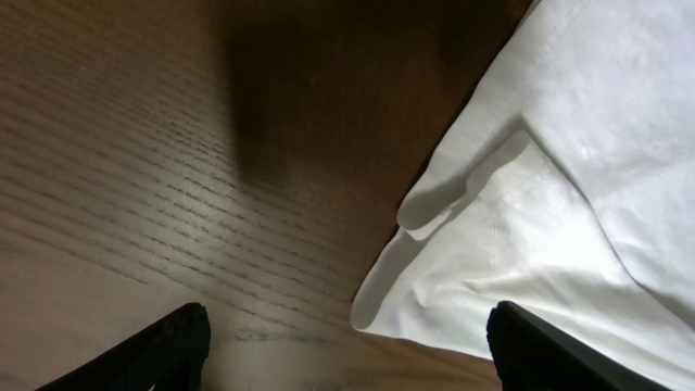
**Question:** In gripper-forward terms, how far away is the white fabric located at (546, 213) from the tips (cm)?
**Answer:** 9.4

**Question:** My fingers vs the white fabric: how far apart, left to right (cm)? Use signs: + is right.
**Answer:** 10.6

